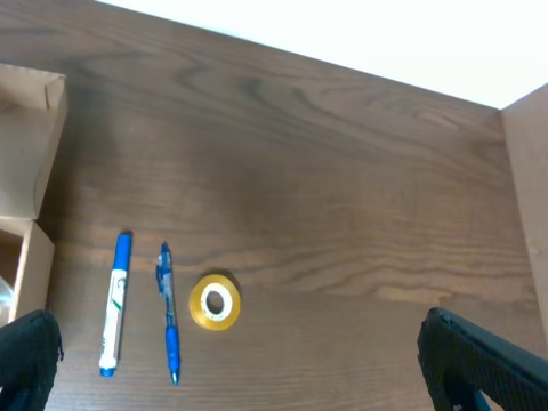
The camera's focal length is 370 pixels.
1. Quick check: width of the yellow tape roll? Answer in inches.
2.1 in or so.
